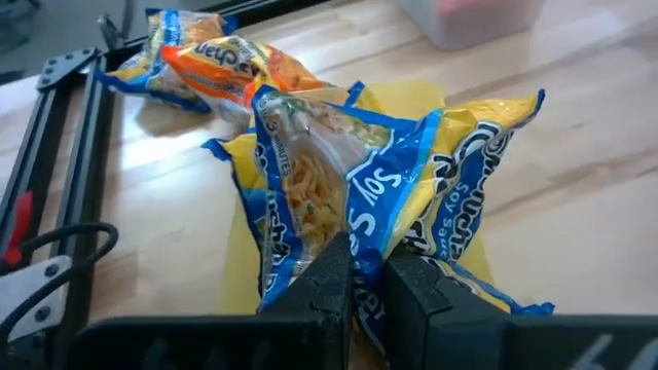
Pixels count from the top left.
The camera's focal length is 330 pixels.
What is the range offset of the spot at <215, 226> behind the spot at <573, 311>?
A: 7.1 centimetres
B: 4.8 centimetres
A

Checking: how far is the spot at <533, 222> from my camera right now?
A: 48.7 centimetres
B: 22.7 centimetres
B

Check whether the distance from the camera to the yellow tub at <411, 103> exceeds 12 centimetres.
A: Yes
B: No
A

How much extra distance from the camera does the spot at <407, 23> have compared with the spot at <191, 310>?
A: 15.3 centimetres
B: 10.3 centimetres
A

